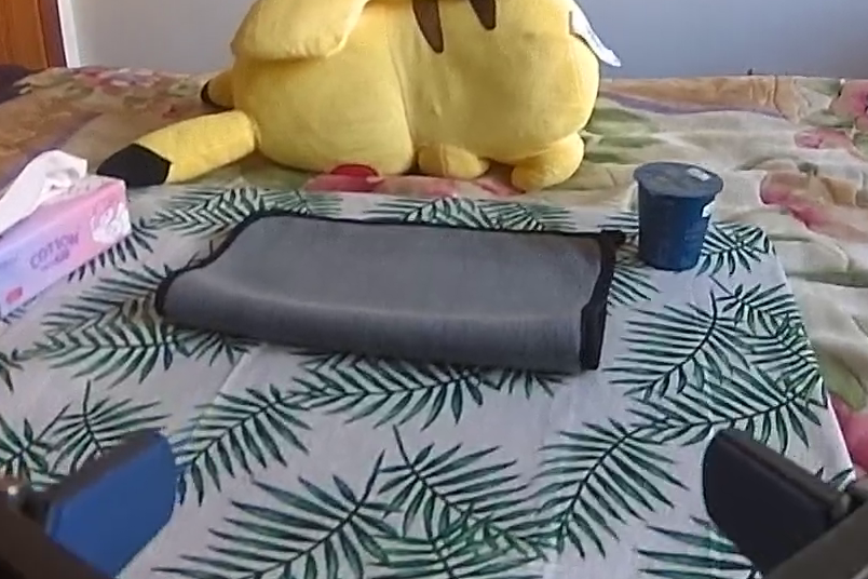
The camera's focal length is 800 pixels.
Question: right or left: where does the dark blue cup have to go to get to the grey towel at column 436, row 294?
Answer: left

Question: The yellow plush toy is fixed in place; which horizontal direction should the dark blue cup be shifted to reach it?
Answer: left

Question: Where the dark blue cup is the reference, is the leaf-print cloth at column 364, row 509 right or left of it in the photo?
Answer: left

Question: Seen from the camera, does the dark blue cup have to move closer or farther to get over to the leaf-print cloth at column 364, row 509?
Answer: closer

